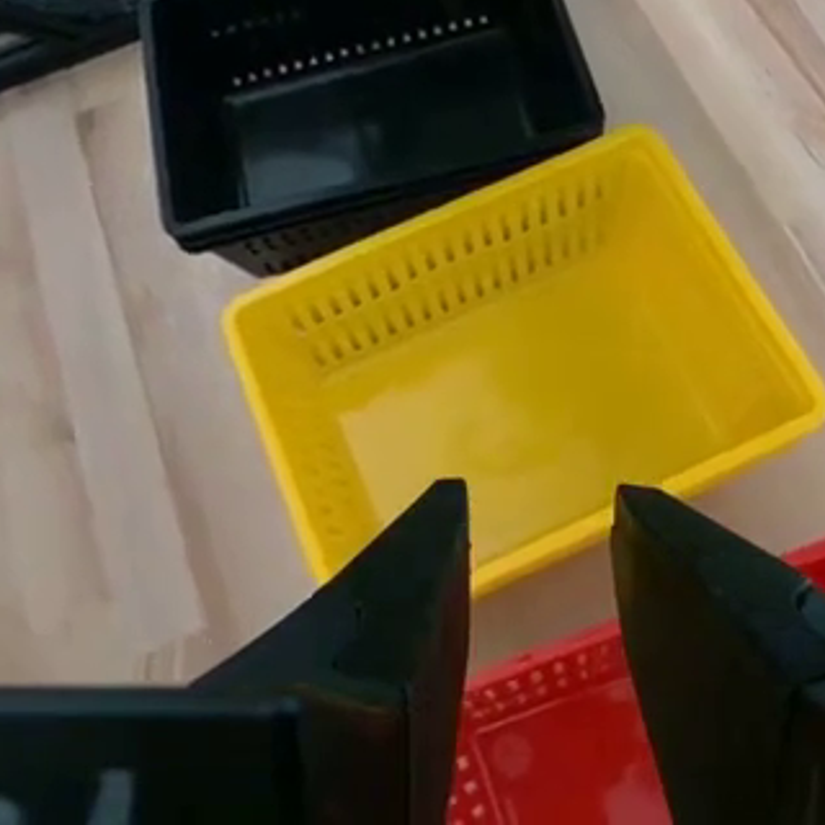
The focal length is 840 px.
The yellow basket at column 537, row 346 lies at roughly 31.2 cm from the camera.
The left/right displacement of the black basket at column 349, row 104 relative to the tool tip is 6.5 cm left.
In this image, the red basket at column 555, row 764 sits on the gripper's right.
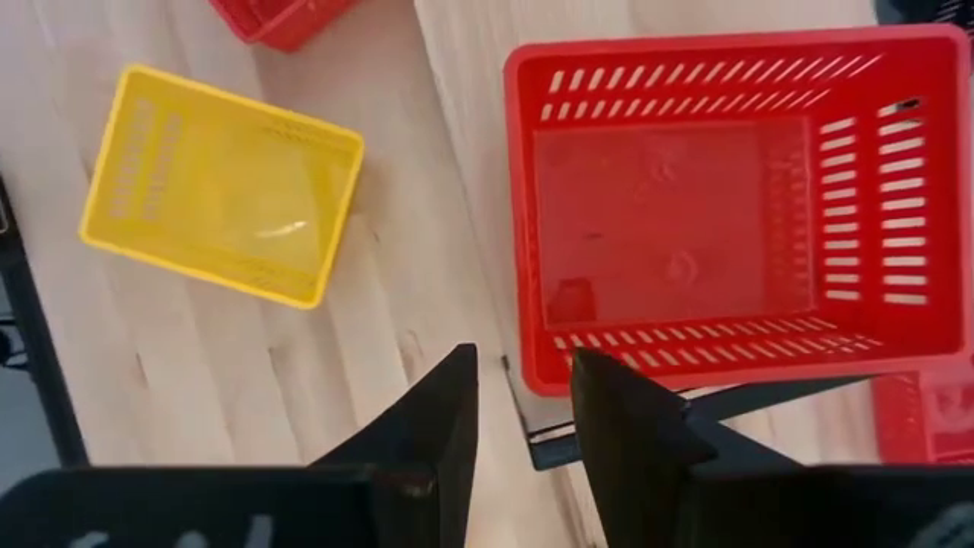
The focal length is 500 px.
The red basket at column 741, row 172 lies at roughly 21.5 cm from the camera.
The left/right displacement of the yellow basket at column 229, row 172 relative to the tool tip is 19.2 cm left.
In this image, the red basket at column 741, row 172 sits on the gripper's right.
